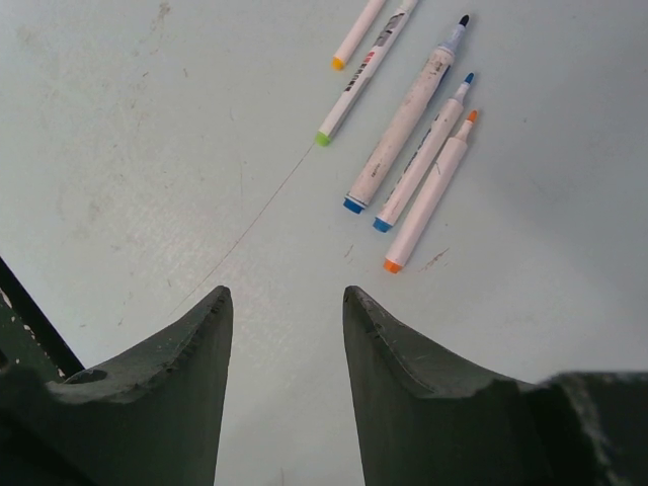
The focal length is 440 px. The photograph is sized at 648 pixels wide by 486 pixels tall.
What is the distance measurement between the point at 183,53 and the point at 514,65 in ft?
0.77

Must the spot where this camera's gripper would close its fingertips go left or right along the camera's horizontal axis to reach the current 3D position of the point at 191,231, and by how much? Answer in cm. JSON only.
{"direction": "left", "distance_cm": 8.9}

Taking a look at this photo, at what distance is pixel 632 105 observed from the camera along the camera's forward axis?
0.858 ft

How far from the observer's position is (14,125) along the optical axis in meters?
0.37

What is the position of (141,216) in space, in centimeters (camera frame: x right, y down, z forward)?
(-14.8, -2.2, 34.2)

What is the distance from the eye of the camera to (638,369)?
0.859 ft

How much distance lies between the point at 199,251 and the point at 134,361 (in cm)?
25.5

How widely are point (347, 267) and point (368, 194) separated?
52 mm

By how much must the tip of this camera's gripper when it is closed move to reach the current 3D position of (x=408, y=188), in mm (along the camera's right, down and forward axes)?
(66, -52, 133)

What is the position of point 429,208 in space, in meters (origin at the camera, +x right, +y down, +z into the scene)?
(0.067, -0.022, 0.284)

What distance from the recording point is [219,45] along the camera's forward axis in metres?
0.32

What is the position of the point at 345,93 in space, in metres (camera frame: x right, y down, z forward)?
(0.014, -0.099, 0.292)

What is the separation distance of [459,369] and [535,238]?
0.723 ft

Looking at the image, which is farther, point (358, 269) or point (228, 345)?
point (358, 269)

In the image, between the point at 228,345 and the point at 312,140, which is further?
the point at 312,140

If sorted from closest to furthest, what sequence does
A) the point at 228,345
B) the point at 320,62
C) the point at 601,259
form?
the point at 228,345 → the point at 601,259 → the point at 320,62

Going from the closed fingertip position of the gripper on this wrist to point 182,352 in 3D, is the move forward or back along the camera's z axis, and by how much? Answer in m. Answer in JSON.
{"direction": "back", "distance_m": 0.062}

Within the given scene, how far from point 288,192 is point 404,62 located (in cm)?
11.6

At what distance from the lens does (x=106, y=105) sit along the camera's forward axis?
349 millimetres

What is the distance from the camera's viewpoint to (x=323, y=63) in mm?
304

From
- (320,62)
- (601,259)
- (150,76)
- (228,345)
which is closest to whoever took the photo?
(228,345)

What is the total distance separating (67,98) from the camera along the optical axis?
0.36m

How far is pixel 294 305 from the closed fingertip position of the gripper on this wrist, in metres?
0.17

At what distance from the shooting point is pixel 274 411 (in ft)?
1.04

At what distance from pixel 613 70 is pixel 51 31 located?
42.8 centimetres

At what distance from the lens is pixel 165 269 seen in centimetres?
33.7

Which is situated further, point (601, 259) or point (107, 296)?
point (107, 296)
